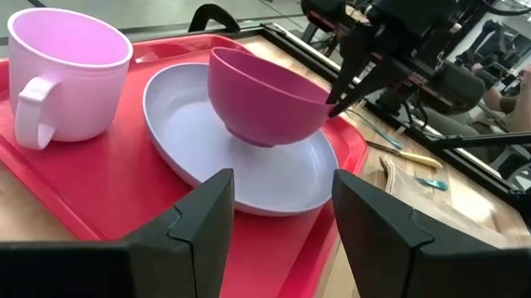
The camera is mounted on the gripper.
In image space, the end effector points at the pink cup at (x=70, y=51) after moving up.
Out of the plate at (x=282, y=172) and the red plastic tray at (x=104, y=182), the TCP is closer to the red plastic tray.
Relative to the gripper, the pink cup at (x=70, y=51) is on the left.
